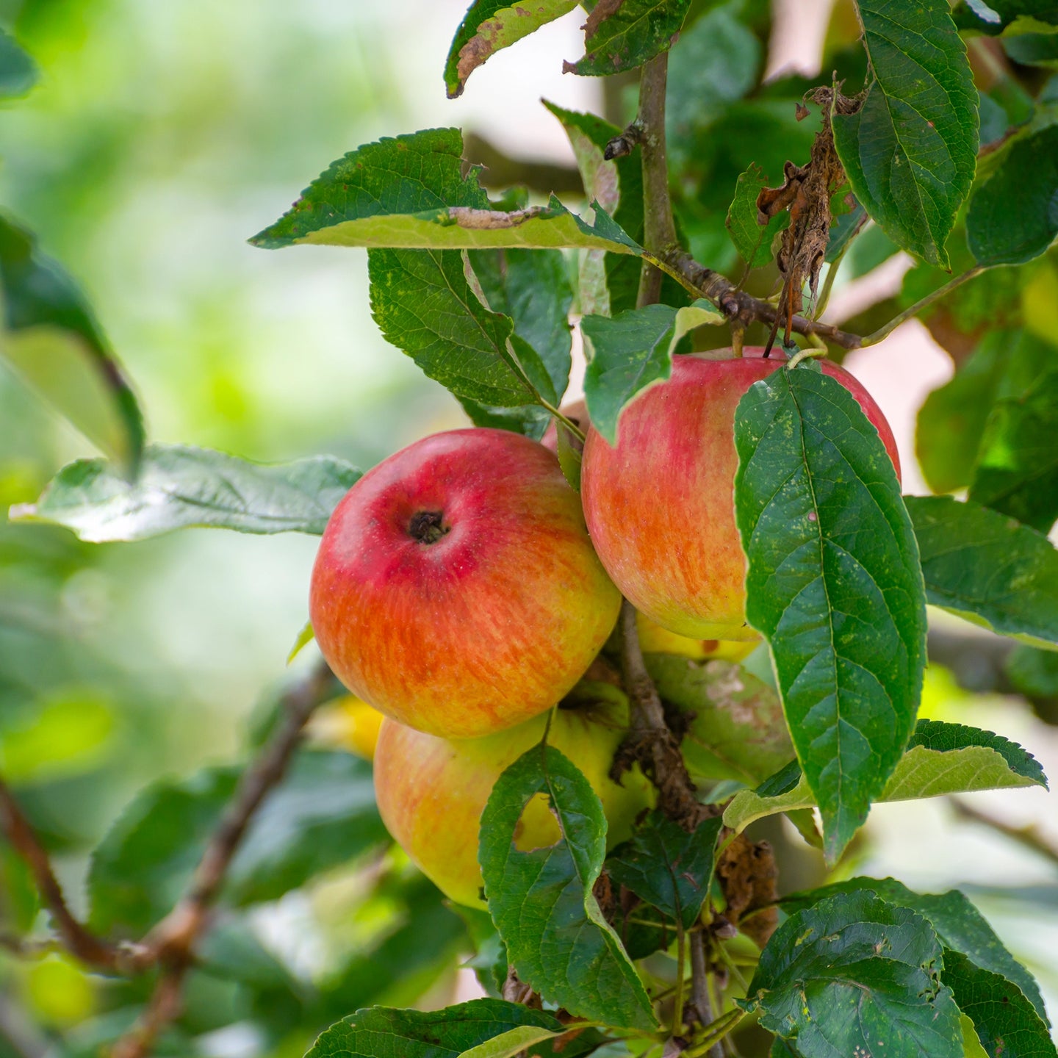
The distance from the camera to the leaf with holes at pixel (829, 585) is 35 centimeters.
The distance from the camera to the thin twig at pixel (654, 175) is 41 centimeters.
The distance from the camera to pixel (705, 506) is 37 centimeters.
